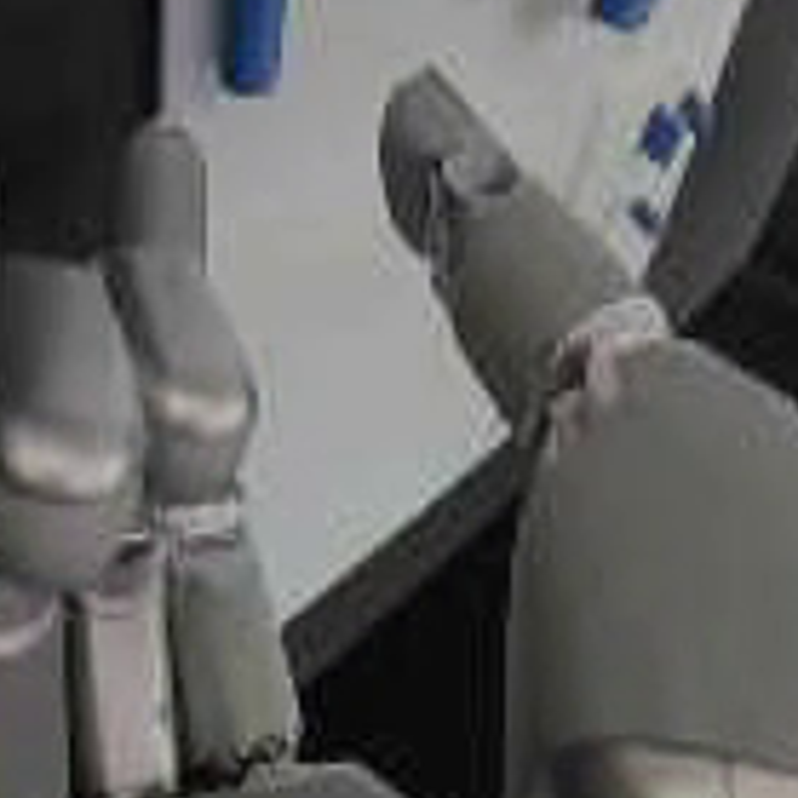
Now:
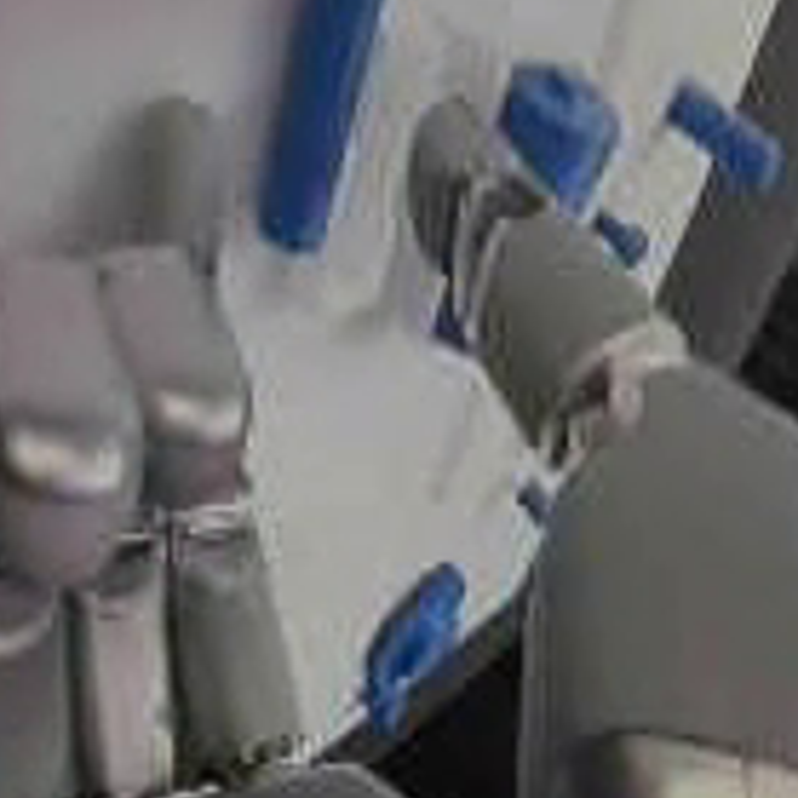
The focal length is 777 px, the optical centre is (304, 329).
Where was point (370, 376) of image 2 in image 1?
[528, 61]
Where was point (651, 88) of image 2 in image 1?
out of view
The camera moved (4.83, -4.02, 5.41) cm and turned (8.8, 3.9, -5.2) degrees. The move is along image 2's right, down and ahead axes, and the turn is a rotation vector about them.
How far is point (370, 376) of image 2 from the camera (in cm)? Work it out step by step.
Same point in image 1: (528, 61)
Lens distortion: too large to triangulate
Estimated depth ≈ 23.0 cm
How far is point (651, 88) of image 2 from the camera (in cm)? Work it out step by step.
Same point in image 1: out of view, so can't triangulate
Estimated depth ≈ 25.4 cm
